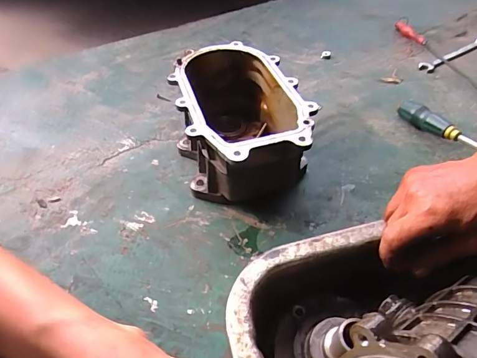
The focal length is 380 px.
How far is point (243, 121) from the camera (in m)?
0.511
